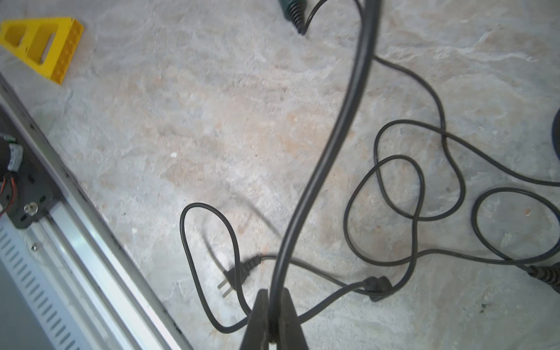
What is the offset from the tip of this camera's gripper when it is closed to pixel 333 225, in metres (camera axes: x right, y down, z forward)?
(0.078, -0.003, 0.154)

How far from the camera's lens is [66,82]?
12.37 inches

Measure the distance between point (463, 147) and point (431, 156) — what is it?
0.128 feet

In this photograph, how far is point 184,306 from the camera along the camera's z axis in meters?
0.255

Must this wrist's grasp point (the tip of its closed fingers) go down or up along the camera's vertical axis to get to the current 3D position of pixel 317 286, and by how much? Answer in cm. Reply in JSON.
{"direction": "down", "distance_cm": 6.6}

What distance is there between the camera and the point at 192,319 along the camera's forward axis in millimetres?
252

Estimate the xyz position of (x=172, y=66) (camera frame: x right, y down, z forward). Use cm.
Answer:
(-15.1, -17.0, 30.0)

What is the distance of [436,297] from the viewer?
0.751ft

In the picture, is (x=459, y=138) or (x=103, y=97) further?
(x=103, y=97)

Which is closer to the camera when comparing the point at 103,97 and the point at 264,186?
the point at 264,186

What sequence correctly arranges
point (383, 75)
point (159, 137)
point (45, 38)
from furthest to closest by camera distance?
point (45, 38), point (159, 137), point (383, 75)

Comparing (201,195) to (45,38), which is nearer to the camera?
(201,195)

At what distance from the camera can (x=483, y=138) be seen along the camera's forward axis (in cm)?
24.5

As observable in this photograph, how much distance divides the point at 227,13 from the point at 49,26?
0.940 ft

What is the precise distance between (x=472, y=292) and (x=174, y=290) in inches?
14.28

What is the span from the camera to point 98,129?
29.8 centimetres

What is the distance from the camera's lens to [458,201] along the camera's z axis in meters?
0.239

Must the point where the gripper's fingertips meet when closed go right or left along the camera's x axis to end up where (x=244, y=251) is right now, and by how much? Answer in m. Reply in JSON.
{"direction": "left", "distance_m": 0.036}

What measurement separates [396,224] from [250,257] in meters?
0.187

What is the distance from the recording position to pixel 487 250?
0.753 ft

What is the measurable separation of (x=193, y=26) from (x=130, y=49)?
0.106 metres

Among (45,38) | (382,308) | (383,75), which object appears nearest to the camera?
(382,308)

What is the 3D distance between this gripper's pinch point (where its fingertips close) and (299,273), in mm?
163

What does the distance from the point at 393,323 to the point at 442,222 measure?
5.01 inches

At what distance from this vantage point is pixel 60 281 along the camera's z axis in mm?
271

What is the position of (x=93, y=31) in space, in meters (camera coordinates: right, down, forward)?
(-0.291, -0.236, 0.321)

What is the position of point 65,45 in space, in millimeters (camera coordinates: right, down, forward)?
(-321, -206, 307)
